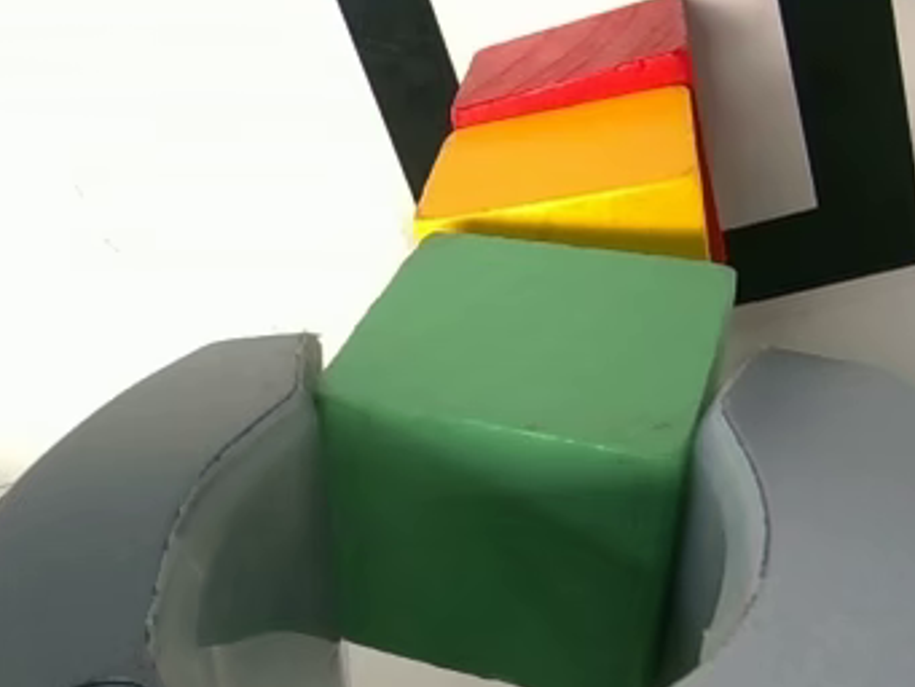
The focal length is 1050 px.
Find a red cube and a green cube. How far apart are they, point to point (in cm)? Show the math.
Red cube: pixel (586, 63), depth ≈ 17.7 cm
Green cube: pixel (532, 460), depth ≈ 10.4 cm
Difference in the image plane ≈ 7.1 cm
Depth difference = 17.7 − 10.4 = 7.3 cm
Straight-line distance = √(difference in the image plane² + depth difference²) = √(7.1² + 7.3²) = 10.2 cm
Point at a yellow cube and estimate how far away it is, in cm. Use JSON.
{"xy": [586, 170], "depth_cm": 14.6}
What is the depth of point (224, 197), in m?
0.246
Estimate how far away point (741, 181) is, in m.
0.214
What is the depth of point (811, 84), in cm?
20.0
